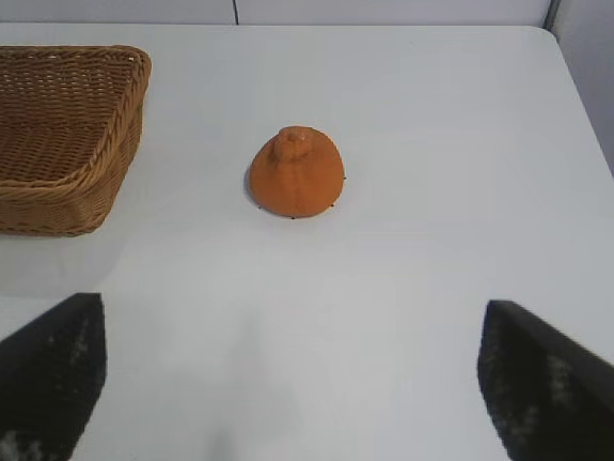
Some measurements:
Input: If I'm looking through this camera, how far away is the tabletop located at column 429, row 140?
Output: The image puts the tabletop located at column 429, row 140 at a depth of 21.0 inches.
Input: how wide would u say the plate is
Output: I don't see any plate in this image.
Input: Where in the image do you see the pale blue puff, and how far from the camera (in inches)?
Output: The camera can't see the pale blue puff from here.
